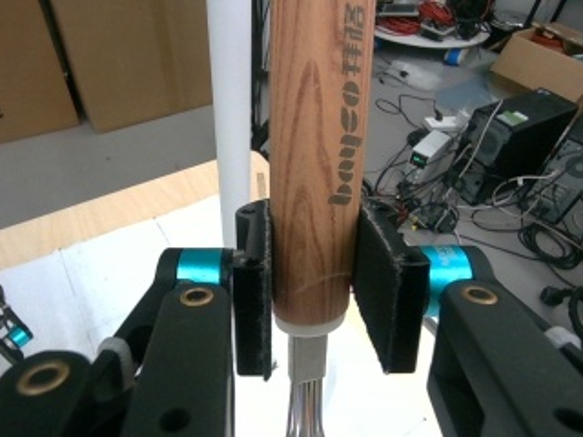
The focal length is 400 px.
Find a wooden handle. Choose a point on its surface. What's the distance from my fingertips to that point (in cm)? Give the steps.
Where the fingertips would meet: pixel (302, 241), depth ≈ 11.2 cm
Wooden handle: pixel (321, 28), depth ≈ 7.8 cm
Ahead = object depth - fingertip depth = 7.8 - 11.2 = -3.4 cm
Right of the fingertips ≈ 0.1 cm
Down from the fingertips ≈ -4.4 cm
Distance = √(ahead² + right² + down²) = √((-3.4)² + 0.1² + (-4.4)²) = 5.6 cm
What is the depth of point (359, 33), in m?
0.080
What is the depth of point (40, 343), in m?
0.422
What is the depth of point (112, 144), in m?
1.750
